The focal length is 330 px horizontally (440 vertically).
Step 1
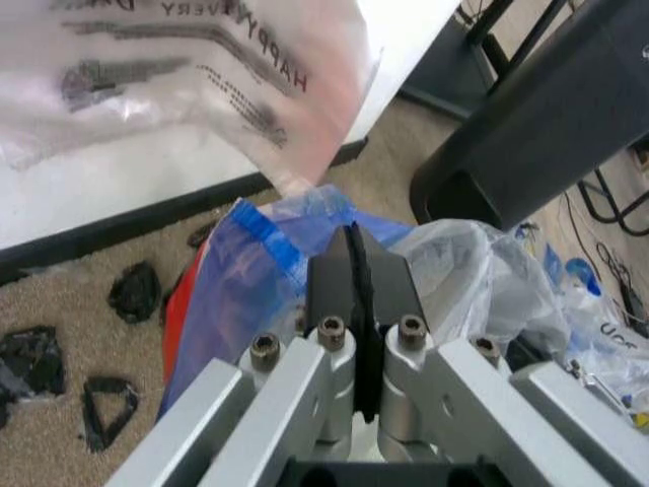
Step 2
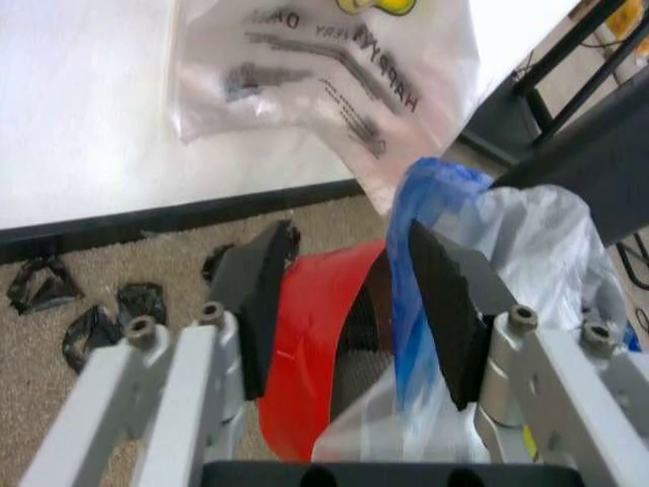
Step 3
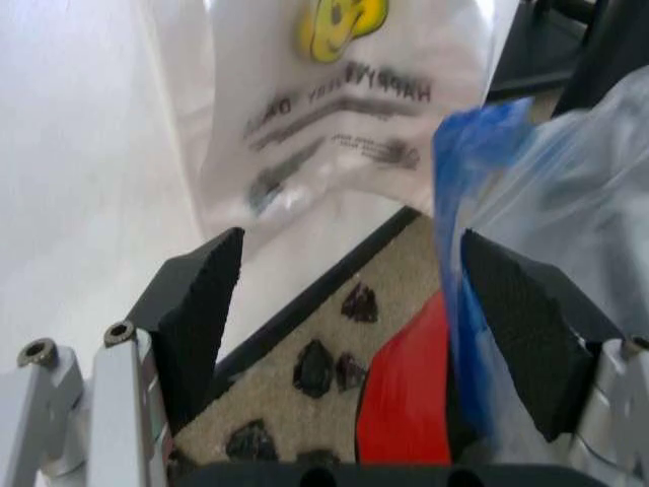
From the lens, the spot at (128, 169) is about 24.3cm away.
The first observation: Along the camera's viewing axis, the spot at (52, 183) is 33.2cm out.
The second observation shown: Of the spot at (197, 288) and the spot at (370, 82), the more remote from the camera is the spot at (197, 288).
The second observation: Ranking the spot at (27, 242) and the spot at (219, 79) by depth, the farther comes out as the spot at (27, 242).
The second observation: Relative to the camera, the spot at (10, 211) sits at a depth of 33.0cm.
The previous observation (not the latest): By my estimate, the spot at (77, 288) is 41.3cm from the camera.
